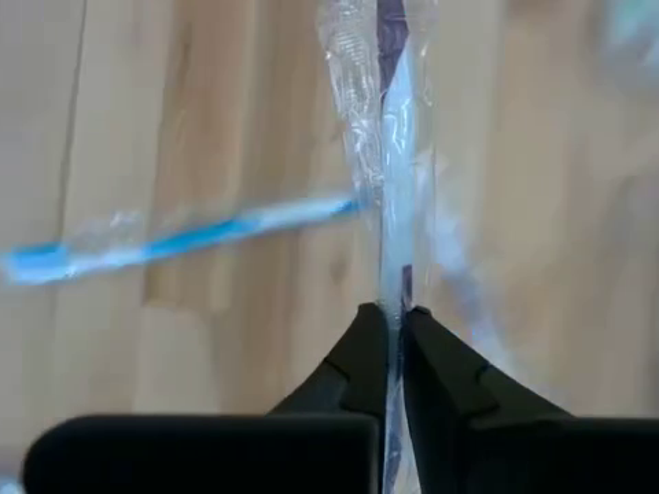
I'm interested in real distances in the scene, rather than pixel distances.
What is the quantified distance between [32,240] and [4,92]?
3.07 inches

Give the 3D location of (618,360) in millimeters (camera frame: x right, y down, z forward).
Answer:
(161, 63, 239)

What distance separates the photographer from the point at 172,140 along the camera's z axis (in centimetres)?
23.7

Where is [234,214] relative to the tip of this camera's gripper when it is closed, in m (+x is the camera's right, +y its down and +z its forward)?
(-0.066, -0.036, 0.128)

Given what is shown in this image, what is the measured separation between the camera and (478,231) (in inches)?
9.44

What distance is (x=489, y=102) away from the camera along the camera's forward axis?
0.789 feet

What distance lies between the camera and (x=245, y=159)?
0.238m

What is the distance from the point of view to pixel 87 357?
0.772 ft

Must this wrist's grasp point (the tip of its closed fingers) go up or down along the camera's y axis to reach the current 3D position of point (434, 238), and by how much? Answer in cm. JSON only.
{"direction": "up", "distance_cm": 2.4}

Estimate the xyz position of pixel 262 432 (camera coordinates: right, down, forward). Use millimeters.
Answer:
(-5, 15, 35)

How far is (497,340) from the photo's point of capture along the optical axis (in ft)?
0.784

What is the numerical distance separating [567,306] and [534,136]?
0.096m

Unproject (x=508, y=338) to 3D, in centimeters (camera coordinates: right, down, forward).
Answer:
(9.9, 5.0, 23.9)

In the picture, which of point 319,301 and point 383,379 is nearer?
point 383,379

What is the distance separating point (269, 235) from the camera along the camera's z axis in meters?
0.238

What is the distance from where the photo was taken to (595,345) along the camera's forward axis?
0.240 m

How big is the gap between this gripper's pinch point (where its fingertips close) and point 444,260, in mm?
139

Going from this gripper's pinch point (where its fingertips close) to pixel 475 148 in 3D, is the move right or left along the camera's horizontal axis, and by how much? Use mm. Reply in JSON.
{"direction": "right", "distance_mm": 65}

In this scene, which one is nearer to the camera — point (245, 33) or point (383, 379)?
point (383, 379)

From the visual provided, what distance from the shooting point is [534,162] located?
24.1 centimetres

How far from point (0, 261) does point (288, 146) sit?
160 mm

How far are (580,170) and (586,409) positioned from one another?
5.25 inches

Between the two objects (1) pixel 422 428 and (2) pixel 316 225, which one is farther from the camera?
(2) pixel 316 225

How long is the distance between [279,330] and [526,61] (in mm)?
201

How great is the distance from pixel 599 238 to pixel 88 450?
0.878ft
